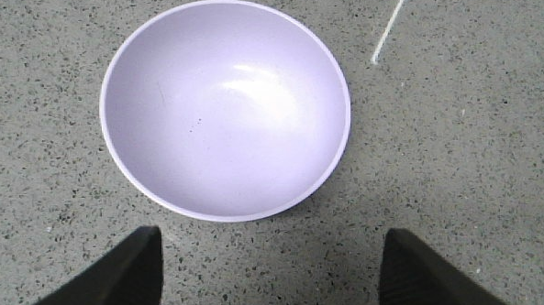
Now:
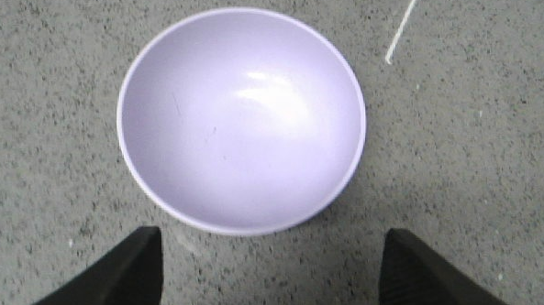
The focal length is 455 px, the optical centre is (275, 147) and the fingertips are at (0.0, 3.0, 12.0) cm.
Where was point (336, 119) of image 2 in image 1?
[321, 112]
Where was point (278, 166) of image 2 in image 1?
[262, 158]
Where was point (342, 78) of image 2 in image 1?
[329, 73]
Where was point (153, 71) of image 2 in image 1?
[138, 60]
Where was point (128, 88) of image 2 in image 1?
[112, 76]
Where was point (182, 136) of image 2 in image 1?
[166, 126]
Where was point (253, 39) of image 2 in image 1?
[241, 30]
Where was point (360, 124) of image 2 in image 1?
[345, 119]
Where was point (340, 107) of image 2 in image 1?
[326, 102]
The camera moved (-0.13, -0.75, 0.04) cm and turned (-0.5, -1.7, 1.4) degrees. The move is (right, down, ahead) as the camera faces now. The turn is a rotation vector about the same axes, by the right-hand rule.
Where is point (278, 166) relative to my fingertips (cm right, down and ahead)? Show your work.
In image 1: (262, 158)
Lens distortion: small
Without the rotation = (262, 158) rotated by (0.5, 1.7, -1.4) degrees = (276, 154)
Disparity in y = 154 − 166 = -12 px
Pixels from centre = 154 − 147 = 7 px
Depth = (focal length × move down − pixels from centre × move ahead) ÷ disparity = (455 × (-0.75) − 7 × 0.04) ÷ (-12) = (-341.25 − 0.28) ÷ (-12) = -341.53 ÷ (-12) = 28.5 cm
Right of the camera = (x − centre x) × depth ÷ focal length = (278 − 275) × 28.5 ÷ 455 = 0.2 cm
Down from the camera = (y − centre y) × depth ÷ focal length = (166 − 147) × 28.5 ÷ 455 = 1.2 cm
Offset = (right, down, depth) − fingertips = (0.2, 1.2, 28.5) − (0.0, 3.0, 12.0) = (0.2, -1.8, 16.5) cm
Between the fingers? no
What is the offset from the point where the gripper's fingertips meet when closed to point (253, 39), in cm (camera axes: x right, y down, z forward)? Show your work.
In image 1: (241, 30)
Lens distortion: small
Without the rotation = (241, 30) rotated by (0.5, 1.7, -1.4) degrees = (252, 27)
Disparity in y = 27 − 39 = -12 px
Pixels from centre = 27 − 147 = -120 px
Depth = (focal length × move down − pixels from centre × move ahead) ÷ disparity = (455 × (-0.75) − (-120) × 0.04) ÷ (-12) = (-341.25 − (-4.8)) ÷ (-12) = -336.45 ÷ (-12) = 28.0 cm
Right of the camera = (x − centre x) × depth ÷ focal length = (253 − 275) × 28.0 ÷ 455 = -1.4 cm
Down from the camera = (y − centre y) × depth ÷ focal length = (39 − 147) × 28.0 ÷ 455 = -6.6 cm
Offset = (right, down, depth) − fingertips = (-1.4, -6.6, 28.0) − (0.0, 3.0, 12.0) = (-1.4, -9.6, 16.0) cm
Between the fingers? no
